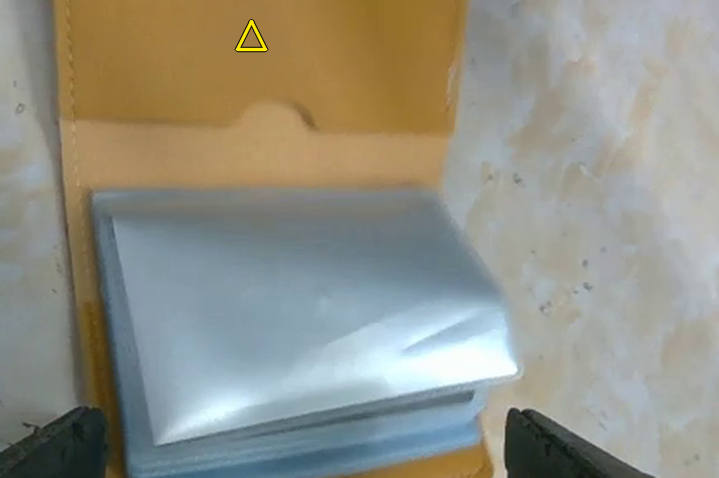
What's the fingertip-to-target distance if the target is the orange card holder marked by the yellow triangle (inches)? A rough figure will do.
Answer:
roughly 4in
